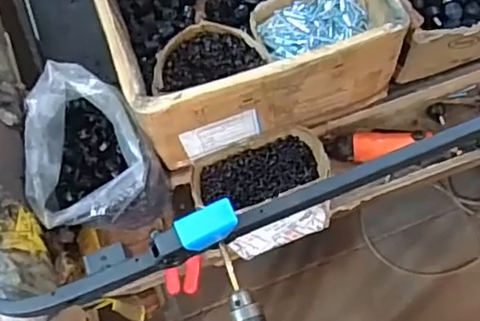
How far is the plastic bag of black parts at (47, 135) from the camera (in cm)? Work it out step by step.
Edges: (75, 63), (75, 226)
Actual size: about 20.6 cm
Apparent size = 226 - 63 = 163 px
Focal length: about 600 px
Distance from the camera = focal length * actual size / apparent size = 600 * 20.6 / 163 = 75.8 cm
